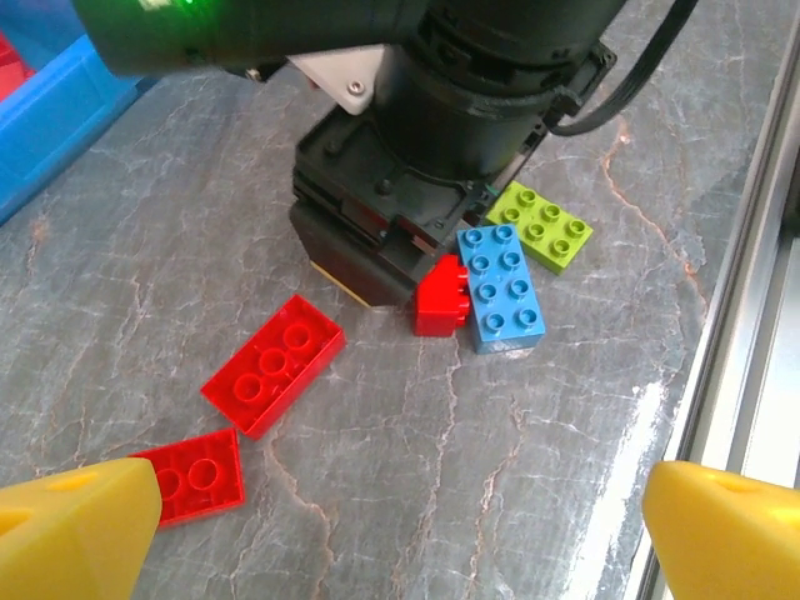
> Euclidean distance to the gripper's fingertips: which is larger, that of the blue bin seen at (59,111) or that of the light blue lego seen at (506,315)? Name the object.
the blue bin
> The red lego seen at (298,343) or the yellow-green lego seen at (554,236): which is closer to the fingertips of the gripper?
the red lego
